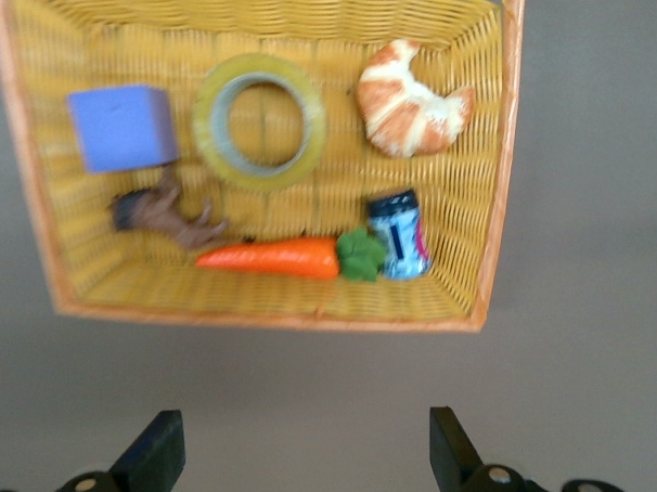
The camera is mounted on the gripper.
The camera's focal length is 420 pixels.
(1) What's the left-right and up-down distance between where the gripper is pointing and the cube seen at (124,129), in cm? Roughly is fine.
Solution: 16 cm to the left and 14 cm up
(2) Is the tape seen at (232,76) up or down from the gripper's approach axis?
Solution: up
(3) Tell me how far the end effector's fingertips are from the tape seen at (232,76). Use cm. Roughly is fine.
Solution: 28 cm
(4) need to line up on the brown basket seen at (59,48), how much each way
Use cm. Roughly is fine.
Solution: 22 cm to the left and 21 cm up
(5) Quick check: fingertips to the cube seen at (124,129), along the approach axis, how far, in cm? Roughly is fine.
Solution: 19 cm
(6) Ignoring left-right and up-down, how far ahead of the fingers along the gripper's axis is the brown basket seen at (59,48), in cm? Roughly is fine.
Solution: 21 cm
